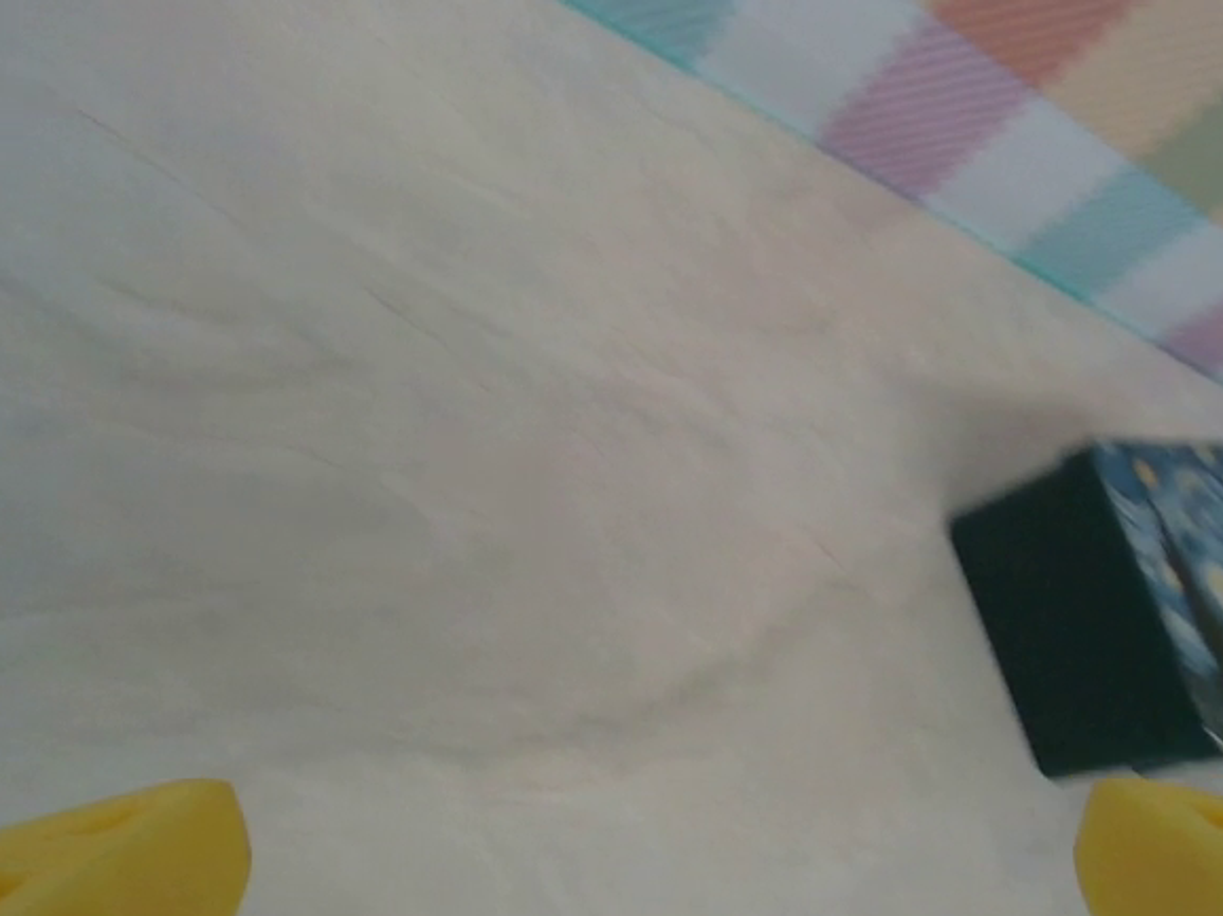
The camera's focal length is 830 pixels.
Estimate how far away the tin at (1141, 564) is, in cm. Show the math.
Physical size ≈ 12.2 cm
Endpoints: (1095, 442), (1215, 756)
Apparent size = √((1215 − 1095)² + (756 − 442)²) = 336 px
Distance = focal length × physical size / apparent size = 830 × 12.2 / 336 = 30.1 cm
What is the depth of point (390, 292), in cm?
27.3
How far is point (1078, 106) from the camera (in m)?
0.468
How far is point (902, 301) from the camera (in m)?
0.447
